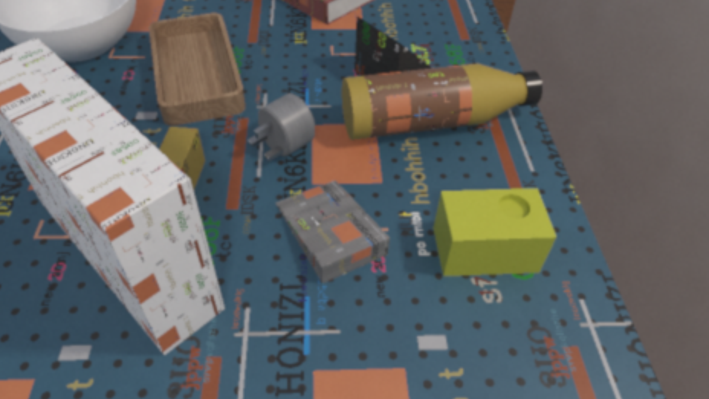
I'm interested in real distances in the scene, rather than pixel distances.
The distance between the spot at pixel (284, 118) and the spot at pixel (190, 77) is 5.8 in.
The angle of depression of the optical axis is 49°.
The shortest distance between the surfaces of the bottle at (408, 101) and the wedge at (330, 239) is 1.6 in.
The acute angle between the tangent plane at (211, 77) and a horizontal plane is 0°.
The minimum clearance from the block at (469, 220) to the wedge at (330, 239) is 1.4 in.
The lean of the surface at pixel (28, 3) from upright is 25°.
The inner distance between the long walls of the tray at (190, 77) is 2.5 in.
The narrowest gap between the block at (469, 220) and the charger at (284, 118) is 4.8 in.
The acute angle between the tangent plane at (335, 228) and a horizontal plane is 14°.
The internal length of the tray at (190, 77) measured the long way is 5.1 in.
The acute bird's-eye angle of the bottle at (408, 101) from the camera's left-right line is 12°.
